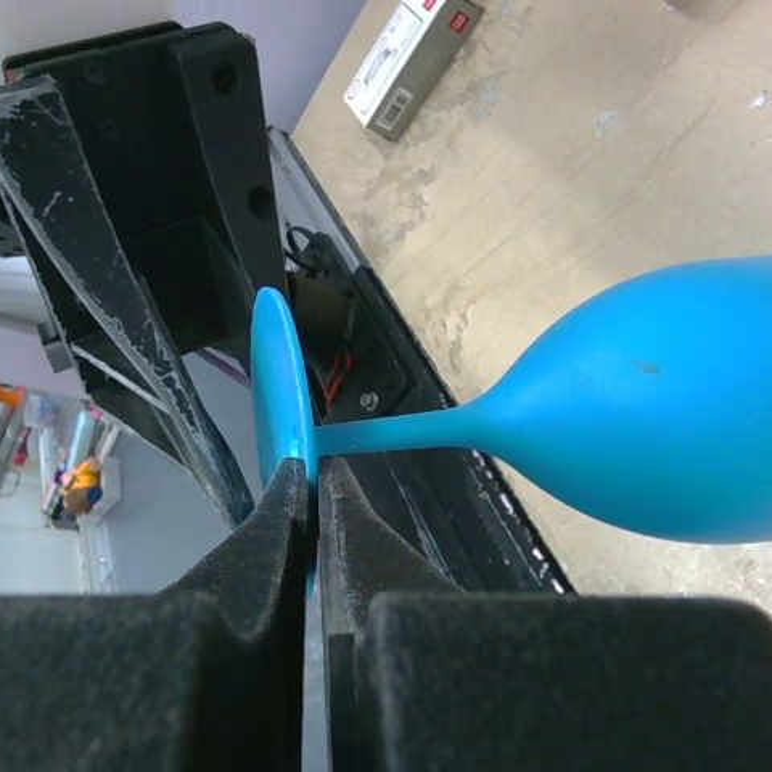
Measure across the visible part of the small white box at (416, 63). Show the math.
Real size ≈ 5.8 cm
Endpoints: (378, 37), (438, 78)
Apparent size = √((438 - 378)² + (78 - 37)²) = 73 px
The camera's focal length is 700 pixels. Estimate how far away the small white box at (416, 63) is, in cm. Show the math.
Distance = focal length × real size / apparent size = 700 × 5.8 / 73 = 55.6 cm
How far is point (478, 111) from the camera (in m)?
0.490
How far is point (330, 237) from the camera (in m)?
0.606
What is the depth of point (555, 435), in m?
0.153
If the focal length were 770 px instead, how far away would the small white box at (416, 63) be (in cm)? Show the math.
Distance = focal length × real size / apparent size = 770 × 5.8 / 73 = 61.2 cm
